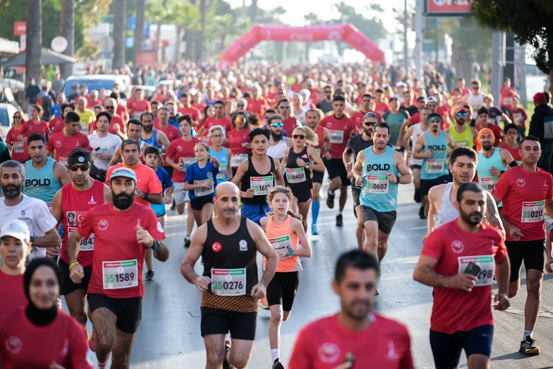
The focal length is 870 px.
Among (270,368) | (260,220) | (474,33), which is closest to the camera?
(270,368)

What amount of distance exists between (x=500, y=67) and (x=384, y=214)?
640 inches

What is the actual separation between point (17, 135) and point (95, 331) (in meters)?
9.12

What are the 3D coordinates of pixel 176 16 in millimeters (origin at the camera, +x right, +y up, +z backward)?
(-8350, 14053, -73188)

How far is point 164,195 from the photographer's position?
36.6 feet

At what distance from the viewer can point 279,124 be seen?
12.5 metres

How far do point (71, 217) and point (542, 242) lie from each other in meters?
4.24

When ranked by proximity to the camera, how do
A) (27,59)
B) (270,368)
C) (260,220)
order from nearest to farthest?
1. (270,368)
2. (260,220)
3. (27,59)

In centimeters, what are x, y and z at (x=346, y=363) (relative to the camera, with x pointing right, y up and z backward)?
(32, -81, -395)

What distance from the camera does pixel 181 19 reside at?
73.8 m

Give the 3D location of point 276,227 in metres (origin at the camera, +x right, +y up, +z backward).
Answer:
(0.00, -0.39, -7.96)

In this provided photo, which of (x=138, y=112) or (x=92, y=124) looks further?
(x=138, y=112)

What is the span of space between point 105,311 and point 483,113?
8913 millimetres

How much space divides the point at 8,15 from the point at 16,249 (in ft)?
141

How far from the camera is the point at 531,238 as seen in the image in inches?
315

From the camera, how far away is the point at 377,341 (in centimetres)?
405

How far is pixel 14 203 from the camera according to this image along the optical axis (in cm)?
680

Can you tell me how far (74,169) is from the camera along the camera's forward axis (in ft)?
24.2

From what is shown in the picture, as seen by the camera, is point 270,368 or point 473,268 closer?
point 473,268

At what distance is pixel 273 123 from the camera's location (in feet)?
41.1

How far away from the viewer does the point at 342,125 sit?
48.1 feet

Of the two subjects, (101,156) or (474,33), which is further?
(474,33)

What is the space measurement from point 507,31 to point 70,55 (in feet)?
91.6
